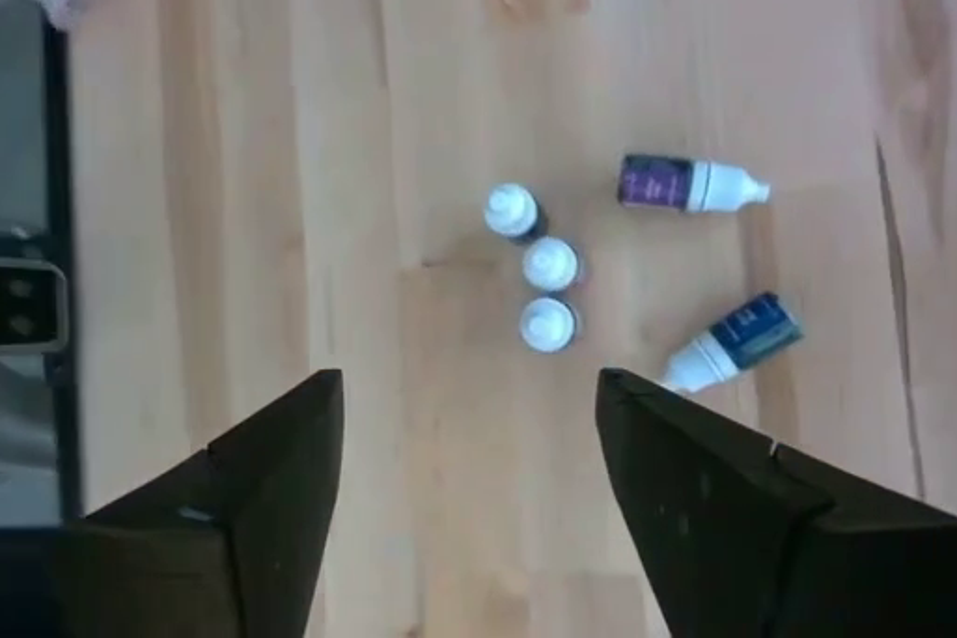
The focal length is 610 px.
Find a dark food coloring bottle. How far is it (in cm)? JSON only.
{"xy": [513, 215], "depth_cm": 20.3}
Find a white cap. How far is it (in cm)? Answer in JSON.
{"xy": [547, 319], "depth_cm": 20.1}
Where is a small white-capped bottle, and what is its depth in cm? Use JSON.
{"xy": [683, 183], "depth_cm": 20.6}
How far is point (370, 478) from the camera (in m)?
0.261
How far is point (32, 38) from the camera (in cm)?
34.1
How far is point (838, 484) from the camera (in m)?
0.068
